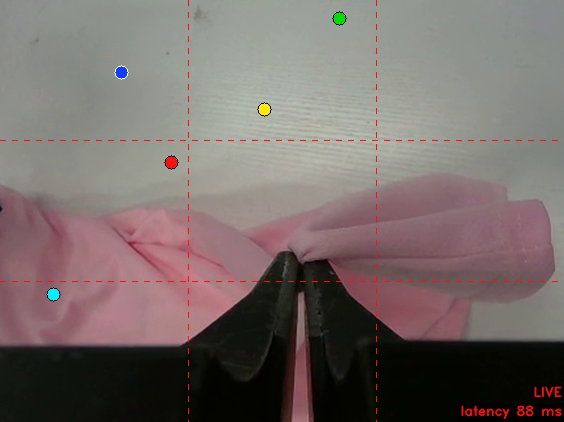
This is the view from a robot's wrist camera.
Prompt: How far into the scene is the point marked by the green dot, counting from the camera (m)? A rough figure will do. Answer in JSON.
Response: {"result_m": 0.39}

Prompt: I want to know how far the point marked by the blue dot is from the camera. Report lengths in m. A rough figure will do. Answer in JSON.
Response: {"result_m": 0.47}

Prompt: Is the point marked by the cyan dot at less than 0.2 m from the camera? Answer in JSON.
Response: {"result": false}

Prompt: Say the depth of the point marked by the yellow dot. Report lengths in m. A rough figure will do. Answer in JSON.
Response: {"result_m": 0.41}

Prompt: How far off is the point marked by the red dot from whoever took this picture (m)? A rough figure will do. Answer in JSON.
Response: {"result_m": 0.44}

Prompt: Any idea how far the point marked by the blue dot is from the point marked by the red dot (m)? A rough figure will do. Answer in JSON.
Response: {"result_m": 0.11}

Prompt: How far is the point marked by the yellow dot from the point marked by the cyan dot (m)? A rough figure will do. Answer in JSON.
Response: {"result_m": 0.23}

